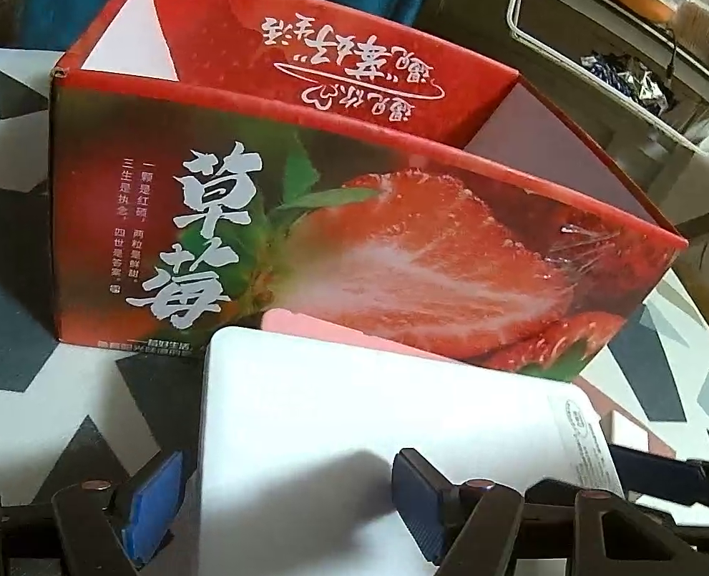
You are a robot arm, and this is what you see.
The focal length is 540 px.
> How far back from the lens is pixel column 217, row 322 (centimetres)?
~22.4 cm
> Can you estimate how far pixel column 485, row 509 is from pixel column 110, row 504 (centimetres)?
~7.3 cm
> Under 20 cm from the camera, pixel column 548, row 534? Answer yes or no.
yes
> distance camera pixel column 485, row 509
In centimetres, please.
~9.2 cm
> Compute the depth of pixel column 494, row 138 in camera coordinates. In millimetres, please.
~417 mm
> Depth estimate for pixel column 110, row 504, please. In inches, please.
~3.6 in
